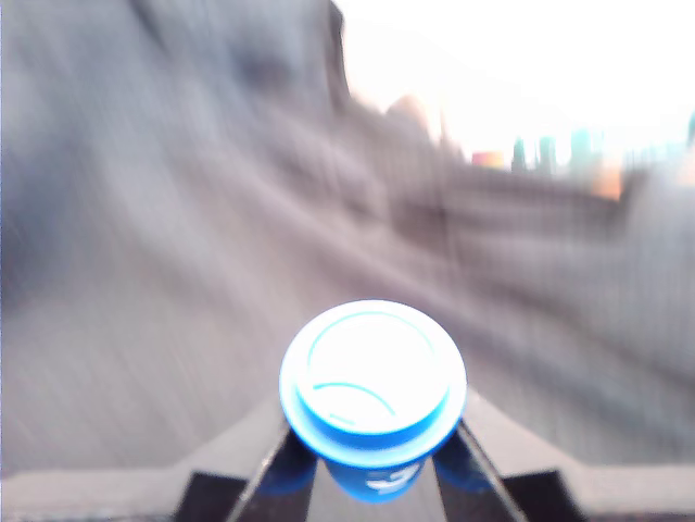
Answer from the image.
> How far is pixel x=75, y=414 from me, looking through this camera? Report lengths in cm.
26.3 centimeters
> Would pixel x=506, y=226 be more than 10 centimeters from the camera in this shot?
yes
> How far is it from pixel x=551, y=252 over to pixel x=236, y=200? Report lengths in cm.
21.8 centimeters
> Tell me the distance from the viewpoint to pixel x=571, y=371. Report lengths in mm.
269 millimeters
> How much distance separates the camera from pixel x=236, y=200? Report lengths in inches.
13.7 inches
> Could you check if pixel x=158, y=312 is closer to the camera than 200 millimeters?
no
